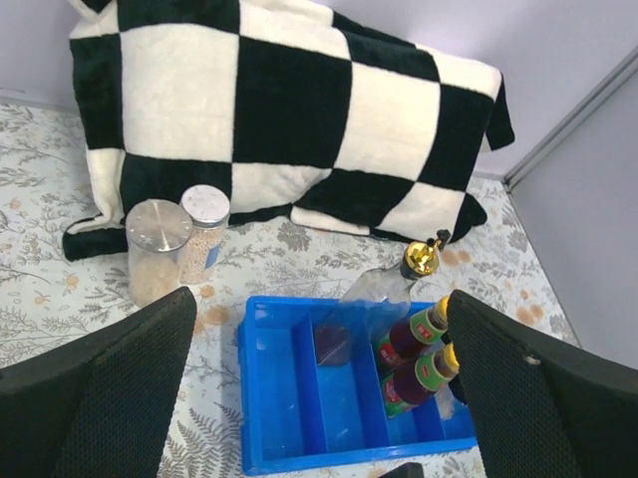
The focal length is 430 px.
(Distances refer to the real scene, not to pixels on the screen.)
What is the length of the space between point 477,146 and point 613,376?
69.8 cm

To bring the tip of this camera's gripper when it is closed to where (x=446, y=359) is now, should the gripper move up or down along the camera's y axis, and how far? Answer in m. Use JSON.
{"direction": "down", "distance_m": 0.110}

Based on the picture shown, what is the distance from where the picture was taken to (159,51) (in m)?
0.522

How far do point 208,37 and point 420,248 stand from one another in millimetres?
363

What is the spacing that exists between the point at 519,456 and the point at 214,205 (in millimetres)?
460

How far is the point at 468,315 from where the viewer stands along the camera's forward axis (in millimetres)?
129

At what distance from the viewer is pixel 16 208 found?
583 mm

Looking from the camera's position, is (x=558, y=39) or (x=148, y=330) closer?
(x=148, y=330)

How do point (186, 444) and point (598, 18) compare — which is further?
point (598, 18)

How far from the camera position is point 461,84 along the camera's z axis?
2.195 feet

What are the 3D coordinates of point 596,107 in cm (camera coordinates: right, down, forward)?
(58.2, -27.7, 87.8)

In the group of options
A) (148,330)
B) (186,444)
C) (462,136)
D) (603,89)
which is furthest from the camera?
(603,89)

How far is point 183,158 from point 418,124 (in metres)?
0.338

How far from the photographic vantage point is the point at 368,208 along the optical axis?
0.718 meters

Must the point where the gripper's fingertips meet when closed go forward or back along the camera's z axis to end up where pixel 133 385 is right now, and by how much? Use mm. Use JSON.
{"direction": "back", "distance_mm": 47}

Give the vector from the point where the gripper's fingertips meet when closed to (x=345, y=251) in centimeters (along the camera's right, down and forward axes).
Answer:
(4.4, 0.1, 59.0)

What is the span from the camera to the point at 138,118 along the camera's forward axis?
0.539 meters

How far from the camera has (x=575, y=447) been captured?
0.073 m

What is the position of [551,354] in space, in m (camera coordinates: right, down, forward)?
(0.049, 0.024, 0.089)

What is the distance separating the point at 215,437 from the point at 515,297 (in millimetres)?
610

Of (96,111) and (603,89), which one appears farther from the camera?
(603,89)

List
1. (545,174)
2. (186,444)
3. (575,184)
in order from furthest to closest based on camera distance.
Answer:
(545,174), (575,184), (186,444)

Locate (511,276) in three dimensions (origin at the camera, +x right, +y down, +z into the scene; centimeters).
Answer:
(39.0, 7.6, 85.4)

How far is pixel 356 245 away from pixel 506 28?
0.461m

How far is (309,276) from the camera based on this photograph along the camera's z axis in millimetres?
685

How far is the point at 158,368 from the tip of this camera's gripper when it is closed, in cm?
5.8

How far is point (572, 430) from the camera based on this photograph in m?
0.074
